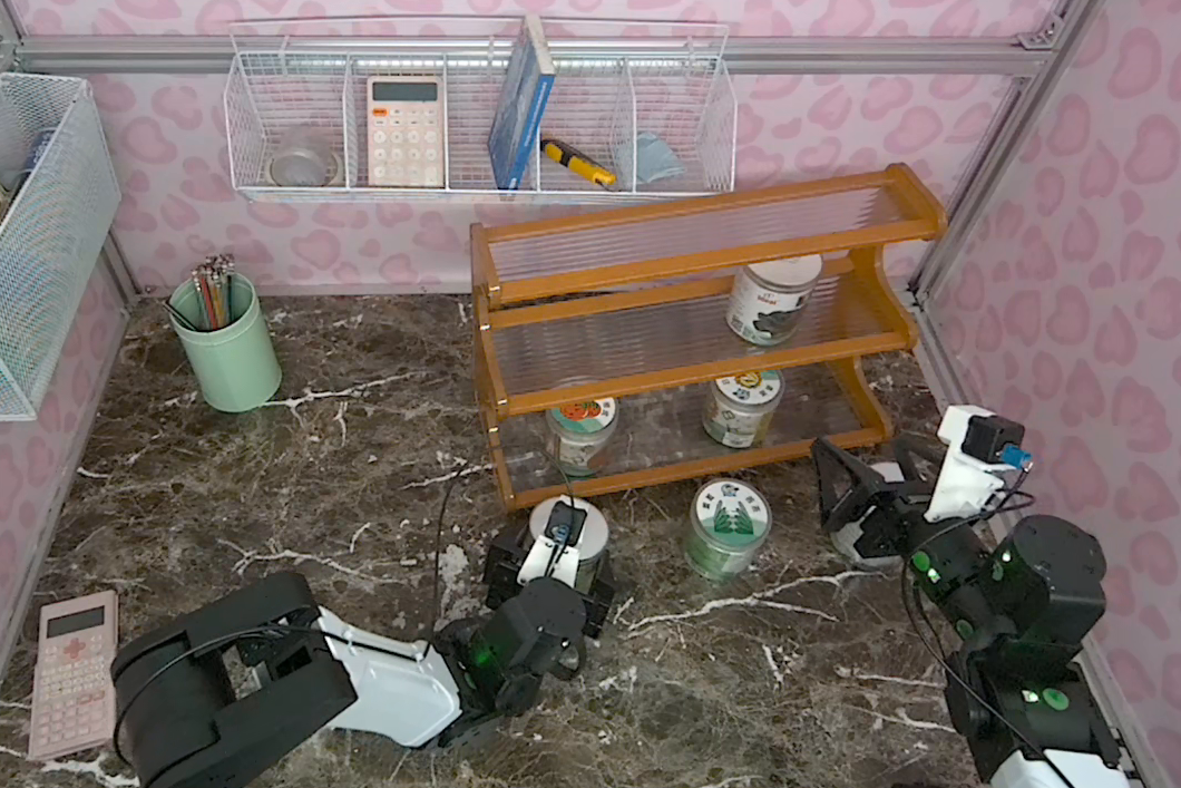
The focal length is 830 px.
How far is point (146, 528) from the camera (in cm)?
98.8
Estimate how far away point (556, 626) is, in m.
0.663
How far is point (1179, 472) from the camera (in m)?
0.839
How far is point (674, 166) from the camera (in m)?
1.015
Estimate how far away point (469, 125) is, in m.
1.027
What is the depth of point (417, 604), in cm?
92.8
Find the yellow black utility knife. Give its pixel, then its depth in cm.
(572, 161), 97.0 cm
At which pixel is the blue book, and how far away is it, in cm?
(520, 108), 89.7 cm
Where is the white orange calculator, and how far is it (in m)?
(406, 110), 0.959 m
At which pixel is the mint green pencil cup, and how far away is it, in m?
(234, 367), 1.035 m
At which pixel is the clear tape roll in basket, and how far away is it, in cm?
(309, 164), 96.0 cm
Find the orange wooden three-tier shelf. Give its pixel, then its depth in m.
(689, 336), 1.124 m
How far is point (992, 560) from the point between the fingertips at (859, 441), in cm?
17.4
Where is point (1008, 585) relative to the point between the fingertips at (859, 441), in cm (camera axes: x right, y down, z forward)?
2.1, 8.0, -18.1
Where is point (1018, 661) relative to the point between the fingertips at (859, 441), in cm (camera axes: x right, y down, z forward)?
3.6, 13.7, -16.8
